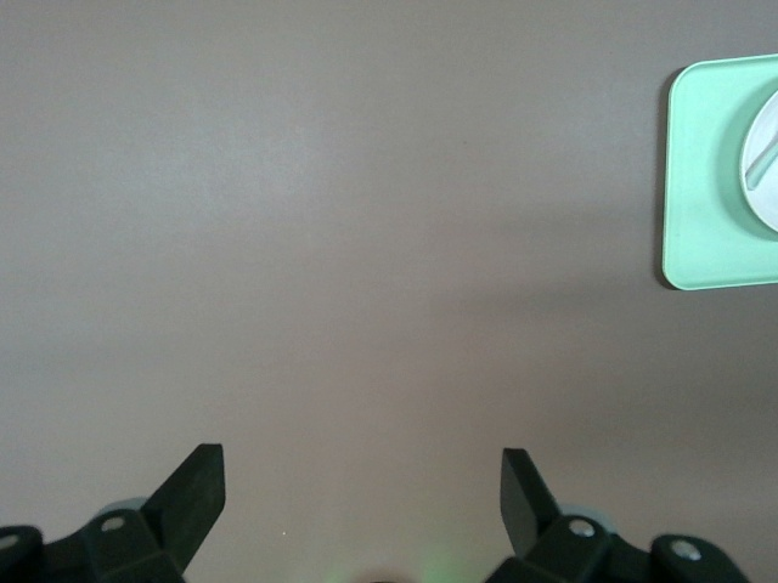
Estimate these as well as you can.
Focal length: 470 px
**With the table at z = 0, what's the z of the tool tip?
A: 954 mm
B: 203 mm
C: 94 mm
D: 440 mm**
D

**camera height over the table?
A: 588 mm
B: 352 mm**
A

